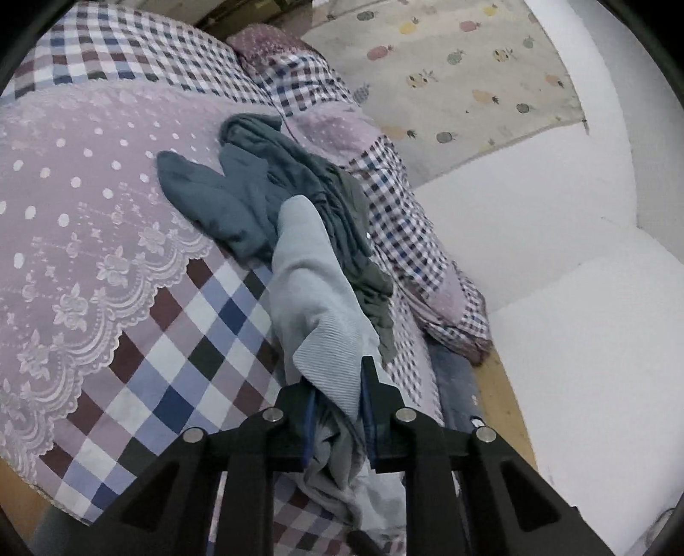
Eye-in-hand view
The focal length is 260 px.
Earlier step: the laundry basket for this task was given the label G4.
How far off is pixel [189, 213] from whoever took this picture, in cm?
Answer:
19.3
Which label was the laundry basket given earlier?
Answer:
The laundry basket was given the label G4.
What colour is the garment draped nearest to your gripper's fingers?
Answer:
Light grey
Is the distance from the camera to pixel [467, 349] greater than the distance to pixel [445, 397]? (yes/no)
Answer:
Yes.
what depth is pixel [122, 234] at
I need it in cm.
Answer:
13.1
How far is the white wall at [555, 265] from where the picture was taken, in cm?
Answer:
144.4
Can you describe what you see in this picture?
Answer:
Your black gripper is at a light grey piece of clothing on a bed with checked and lacy pink bedding, with darker clothes heaped behind it and a pale wall to the right.
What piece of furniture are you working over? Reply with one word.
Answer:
Bed
